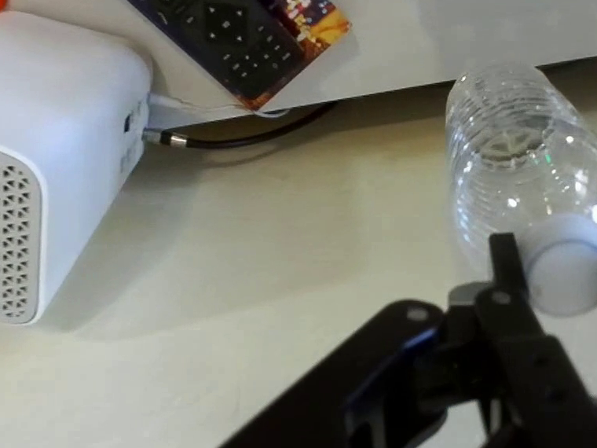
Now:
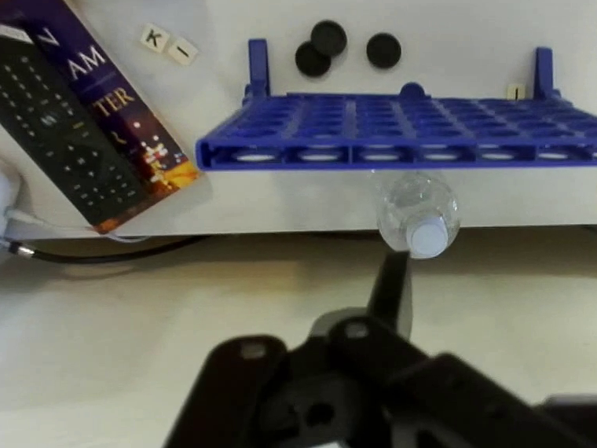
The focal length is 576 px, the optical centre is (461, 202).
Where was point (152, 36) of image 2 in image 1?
out of view
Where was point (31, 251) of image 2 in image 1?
[184, 140]
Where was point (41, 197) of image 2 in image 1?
[175, 77]
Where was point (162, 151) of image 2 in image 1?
[304, 1]
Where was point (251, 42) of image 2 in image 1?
out of view
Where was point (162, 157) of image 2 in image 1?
[305, 9]
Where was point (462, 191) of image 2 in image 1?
out of view
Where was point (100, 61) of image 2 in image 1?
out of view
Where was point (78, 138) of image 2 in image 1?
out of view
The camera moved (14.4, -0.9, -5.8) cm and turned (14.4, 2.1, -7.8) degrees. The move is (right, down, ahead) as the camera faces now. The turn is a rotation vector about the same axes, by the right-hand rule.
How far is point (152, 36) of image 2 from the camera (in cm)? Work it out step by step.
In image 1: out of view, so can't triangulate
Depth by eye: about 49.5 cm
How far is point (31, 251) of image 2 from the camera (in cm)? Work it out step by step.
In image 1: (184, 140)
Lens distortion: small
With the camera's turn undone = (184, 140) rotated by (-14.4, -2.1, 7.8) degrees = (160, 246)
Parallax in x = 160 - 31 = 129 px
Pixels from centre = 160 - 461 = -301 px
Depth = (focal length * move right - pixels from centre * move ahead) / parallax = (576 * 14.4 - (-301) * (-5.8)) / 129 = (8294.4 - 1745.8) / 129 = 6548.6 / 129 = 50.8 cm
